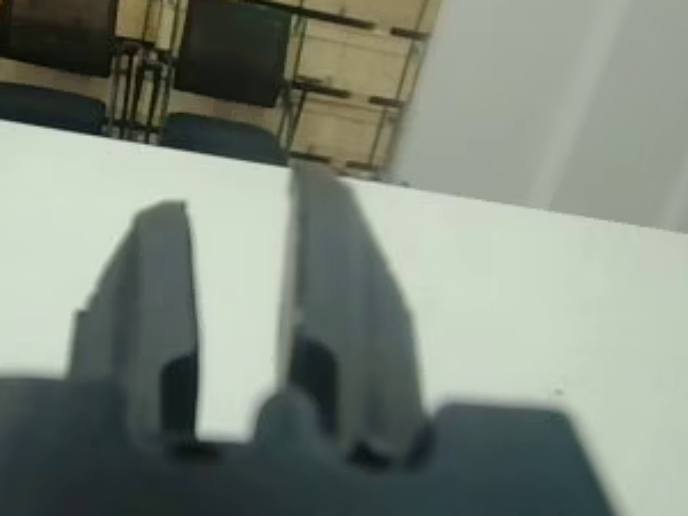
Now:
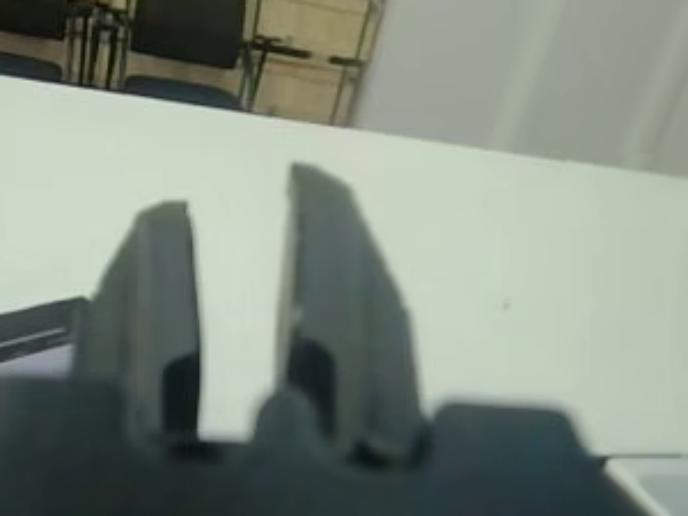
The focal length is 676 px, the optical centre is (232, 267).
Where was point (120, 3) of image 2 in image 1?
[164, 43]
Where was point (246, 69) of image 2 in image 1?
[286, 108]
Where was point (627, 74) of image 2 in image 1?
[675, 120]
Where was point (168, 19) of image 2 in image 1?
[211, 59]
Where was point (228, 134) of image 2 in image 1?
[270, 191]
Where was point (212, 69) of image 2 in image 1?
[252, 108]
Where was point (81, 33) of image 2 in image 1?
[126, 71]
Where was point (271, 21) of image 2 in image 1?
[312, 62]
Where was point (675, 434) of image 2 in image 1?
out of view
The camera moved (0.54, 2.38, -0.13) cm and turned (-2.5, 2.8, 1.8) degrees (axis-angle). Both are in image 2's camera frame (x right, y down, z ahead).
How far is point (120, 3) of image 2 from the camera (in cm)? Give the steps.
Same point in image 1: (164, 43)
Lens distortion: small
Corrected for the turn = (164, 43) rotated by (2.5, -2.8, -1.8) degrees = (121, 11)
Shift in y = 11 - 3 = 8 px, too small to triangulate
Depth ≈ 250.5 cm
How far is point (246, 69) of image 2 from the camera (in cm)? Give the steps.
Same point in image 1: (286, 108)
Lens distortion: small
Corrected for the turn = (286, 108) rotated by (2.5, -2.8, -1.8) degrees = (248, 76)
Shift in y = 76 - 69 = 7 px, too small to triangulate
Depth ≈ 259.2 cm
